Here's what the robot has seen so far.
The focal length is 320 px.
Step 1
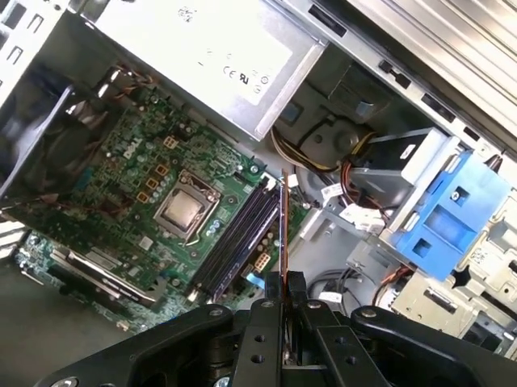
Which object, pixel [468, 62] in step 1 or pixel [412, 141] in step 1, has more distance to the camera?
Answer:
pixel [412, 141] in step 1
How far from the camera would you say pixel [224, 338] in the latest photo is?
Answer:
4.2 in
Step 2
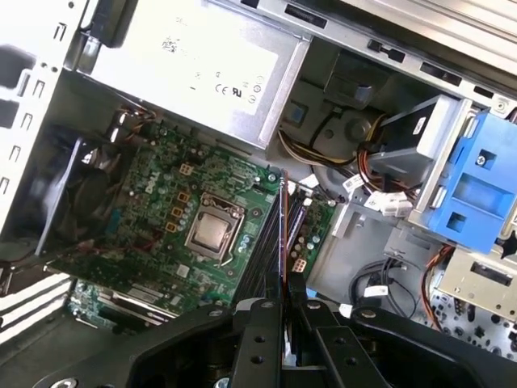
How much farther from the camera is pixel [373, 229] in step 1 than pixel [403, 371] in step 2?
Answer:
5.9 in
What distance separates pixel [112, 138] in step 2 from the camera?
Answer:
11.9 in
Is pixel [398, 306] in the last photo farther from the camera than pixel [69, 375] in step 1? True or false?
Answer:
true
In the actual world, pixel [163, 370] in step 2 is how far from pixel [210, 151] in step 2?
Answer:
11.3 in
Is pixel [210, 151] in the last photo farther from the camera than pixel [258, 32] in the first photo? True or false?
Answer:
true
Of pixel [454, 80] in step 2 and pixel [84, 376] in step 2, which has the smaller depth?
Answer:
pixel [84, 376] in step 2
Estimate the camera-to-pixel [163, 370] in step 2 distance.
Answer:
3.5 in
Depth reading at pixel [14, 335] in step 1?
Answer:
11.0 in
